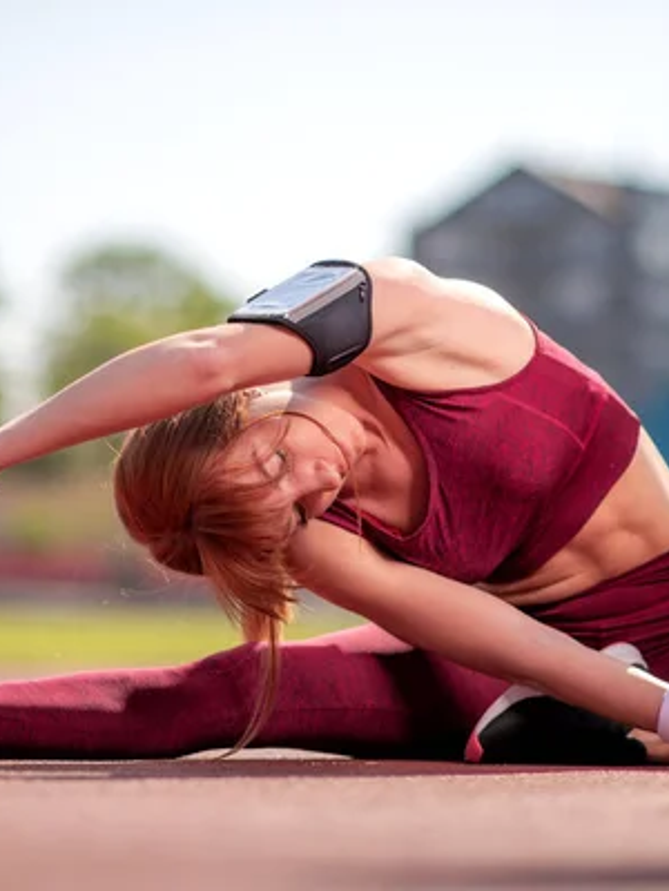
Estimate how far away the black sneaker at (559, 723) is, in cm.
376.6
